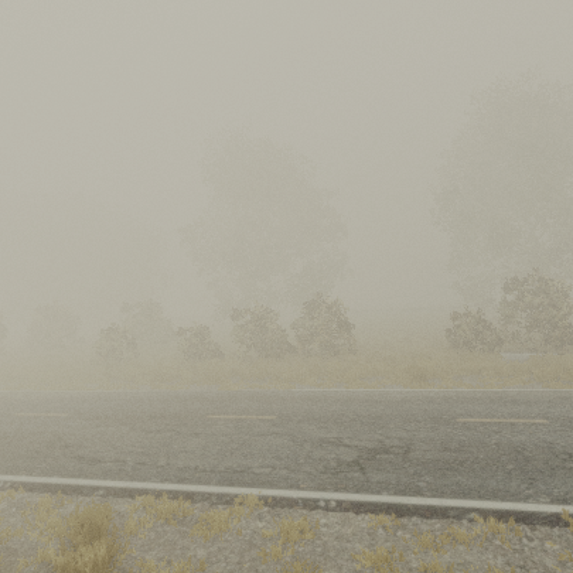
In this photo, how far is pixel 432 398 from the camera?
12.3m

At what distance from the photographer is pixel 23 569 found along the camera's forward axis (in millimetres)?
6051

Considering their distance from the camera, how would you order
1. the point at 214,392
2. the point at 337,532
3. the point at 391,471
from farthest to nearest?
the point at 214,392 → the point at 391,471 → the point at 337,532

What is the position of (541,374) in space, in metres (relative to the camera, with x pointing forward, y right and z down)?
(14.64, 8.14, 2.73)

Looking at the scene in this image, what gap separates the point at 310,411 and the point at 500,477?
201 inches

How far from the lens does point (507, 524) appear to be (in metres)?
6.22

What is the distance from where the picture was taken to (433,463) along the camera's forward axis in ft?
25.9

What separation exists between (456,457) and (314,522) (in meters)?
2.91

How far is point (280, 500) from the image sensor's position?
283 inches

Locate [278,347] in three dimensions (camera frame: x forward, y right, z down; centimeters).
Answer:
(2153, -36, 274)

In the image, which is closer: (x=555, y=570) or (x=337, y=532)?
(x=555, y=570)

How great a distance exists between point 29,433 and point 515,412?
441 inches

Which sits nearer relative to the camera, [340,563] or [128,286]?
[340,563]

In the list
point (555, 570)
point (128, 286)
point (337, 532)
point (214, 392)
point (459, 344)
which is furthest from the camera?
point (128, 286)

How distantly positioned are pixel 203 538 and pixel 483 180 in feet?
112

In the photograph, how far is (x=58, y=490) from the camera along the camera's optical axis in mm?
8208

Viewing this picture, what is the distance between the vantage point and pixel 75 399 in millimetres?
14890

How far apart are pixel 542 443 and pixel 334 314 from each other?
1355 centimetres
